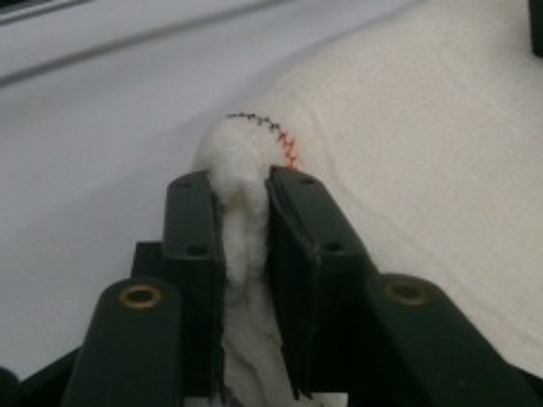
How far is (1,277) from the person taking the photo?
0.098 metres

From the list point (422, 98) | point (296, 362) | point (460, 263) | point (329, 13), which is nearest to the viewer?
point (296, 362)

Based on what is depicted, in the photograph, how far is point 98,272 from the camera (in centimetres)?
10.5

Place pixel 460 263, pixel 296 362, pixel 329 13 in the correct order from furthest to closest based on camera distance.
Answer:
1. pixel 329 13
2. pixel 460 263
3. pixel 296 362

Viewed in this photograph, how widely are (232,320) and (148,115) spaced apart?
0.198ft

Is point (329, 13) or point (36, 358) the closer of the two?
point (36, 358)

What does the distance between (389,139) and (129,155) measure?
0.059 metres

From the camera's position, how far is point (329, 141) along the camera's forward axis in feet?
0.353

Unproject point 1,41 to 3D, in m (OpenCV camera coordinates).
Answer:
(-0.070, -0.042, 0.123)

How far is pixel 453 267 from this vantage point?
104 mm

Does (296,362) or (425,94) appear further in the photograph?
(425,94)

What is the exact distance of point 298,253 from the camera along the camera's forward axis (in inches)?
3.04

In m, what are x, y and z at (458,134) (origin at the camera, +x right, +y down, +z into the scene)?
(0.041, -0.016, 0.123)

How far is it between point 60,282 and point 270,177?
48mm

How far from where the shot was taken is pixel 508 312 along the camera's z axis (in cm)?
10.4

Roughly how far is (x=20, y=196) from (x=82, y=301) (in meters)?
0.028

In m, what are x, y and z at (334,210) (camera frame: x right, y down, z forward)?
(0.009, 0.001, 0.083)

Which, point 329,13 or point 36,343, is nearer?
point 36,343

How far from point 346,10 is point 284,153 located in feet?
0.295

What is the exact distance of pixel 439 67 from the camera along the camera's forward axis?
0.134m

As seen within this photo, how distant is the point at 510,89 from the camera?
0.454 ft

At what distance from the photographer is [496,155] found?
123 mm

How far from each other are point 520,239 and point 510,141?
26mm
